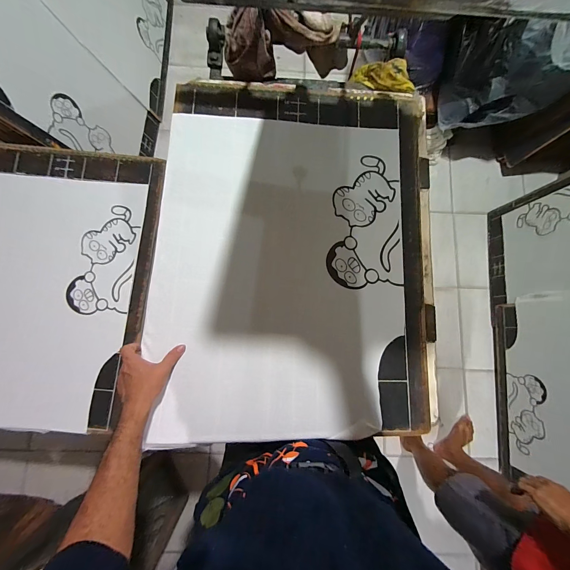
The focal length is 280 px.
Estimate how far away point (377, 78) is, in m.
0.693
